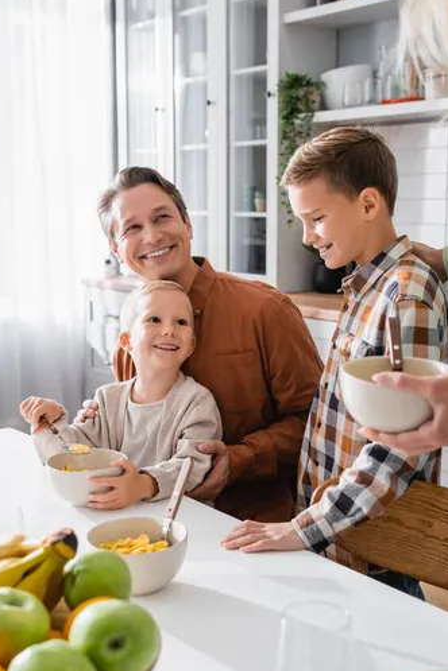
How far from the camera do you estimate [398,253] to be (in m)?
1.44

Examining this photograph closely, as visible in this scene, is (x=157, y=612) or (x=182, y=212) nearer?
(x=157, y=612)

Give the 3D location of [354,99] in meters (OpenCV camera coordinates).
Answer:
(0.52, -0.94, 3.33)

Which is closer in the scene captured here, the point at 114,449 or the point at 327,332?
the point at 114,449

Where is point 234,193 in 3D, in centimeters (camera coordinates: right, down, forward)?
(5, -65, 381)

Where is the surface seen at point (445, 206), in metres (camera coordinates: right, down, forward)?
(0.89, -0.52, 3.36)

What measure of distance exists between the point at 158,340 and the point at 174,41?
279cm

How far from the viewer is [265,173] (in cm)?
365

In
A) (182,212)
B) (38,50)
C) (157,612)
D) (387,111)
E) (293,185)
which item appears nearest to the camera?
(157,612)

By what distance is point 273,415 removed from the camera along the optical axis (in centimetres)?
180

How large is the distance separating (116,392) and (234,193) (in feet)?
7.42

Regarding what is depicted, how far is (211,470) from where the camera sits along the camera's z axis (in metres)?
1.56

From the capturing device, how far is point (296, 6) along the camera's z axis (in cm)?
344

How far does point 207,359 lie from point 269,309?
17 centimetres

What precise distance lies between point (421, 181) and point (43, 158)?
1.82 meters

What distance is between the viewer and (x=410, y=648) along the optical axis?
3.13ft

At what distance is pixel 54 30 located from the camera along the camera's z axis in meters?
4.08

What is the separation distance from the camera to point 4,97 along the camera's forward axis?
3939 mm

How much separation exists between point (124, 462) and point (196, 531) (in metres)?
0.18

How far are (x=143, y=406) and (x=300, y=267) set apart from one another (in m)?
2.10

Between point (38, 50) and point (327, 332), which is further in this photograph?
point (38, 50)

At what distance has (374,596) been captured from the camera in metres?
1.08

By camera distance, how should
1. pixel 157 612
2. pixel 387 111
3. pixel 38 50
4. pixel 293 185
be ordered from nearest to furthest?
pixel 157 612, pixel 293 185, pixel 387 111, pixel 38 50
